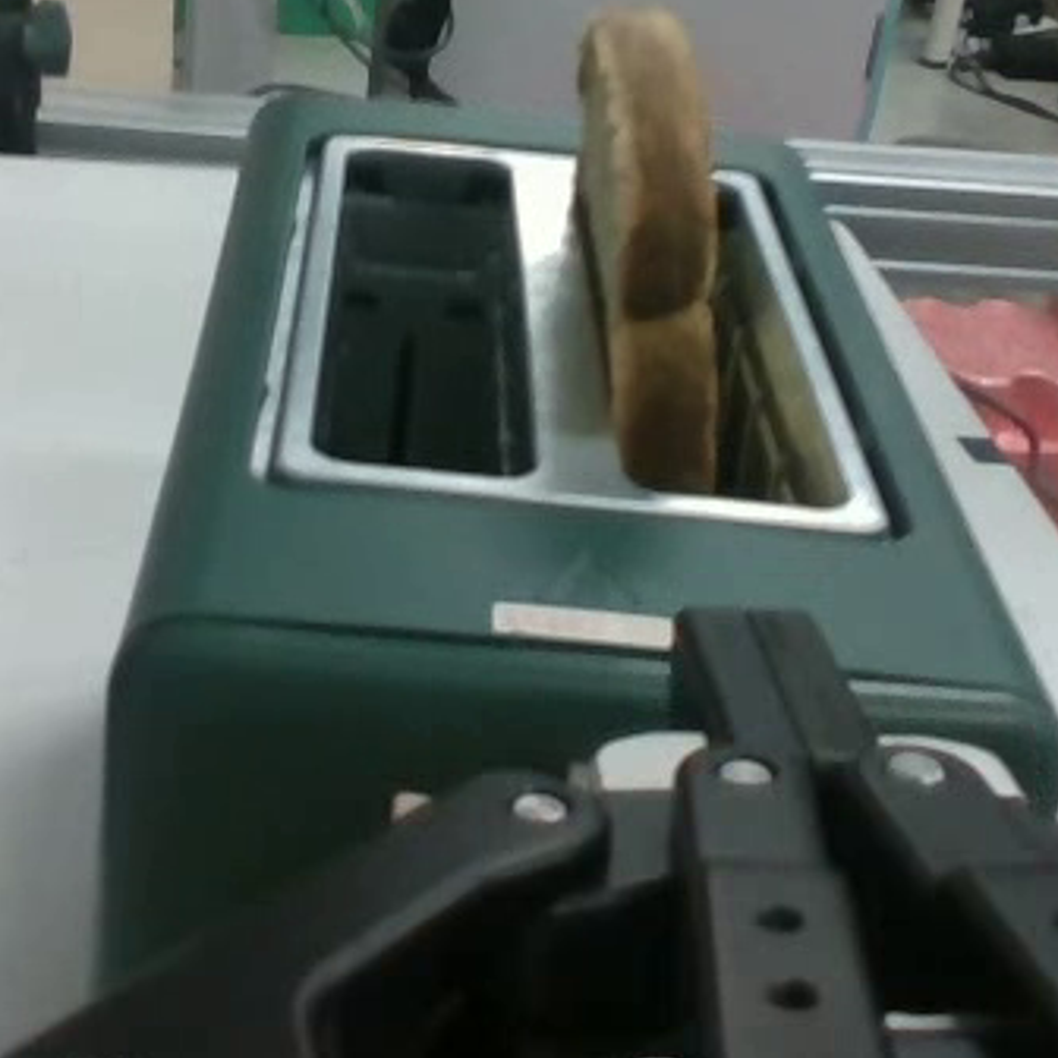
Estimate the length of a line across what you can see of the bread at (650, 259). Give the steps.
Real span: about 7.5 cm
Endpoints: (634, 11), (666, 489)
Apparent span = sqrt((666 - 634)^2 + (489 - 11)^2) = 479 px
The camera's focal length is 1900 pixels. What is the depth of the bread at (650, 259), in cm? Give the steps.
Depth = focal length * real span / apparent span = 1900 * 7.5 / 479 = 29.7 cm
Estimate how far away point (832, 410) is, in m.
0.292
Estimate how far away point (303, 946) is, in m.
0.117
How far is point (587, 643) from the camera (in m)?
0.232
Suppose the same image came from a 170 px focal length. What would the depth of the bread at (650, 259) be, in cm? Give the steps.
Depth = focal length * real span / apparent span = 170 * 7.5 / 479 = 2.7 cm
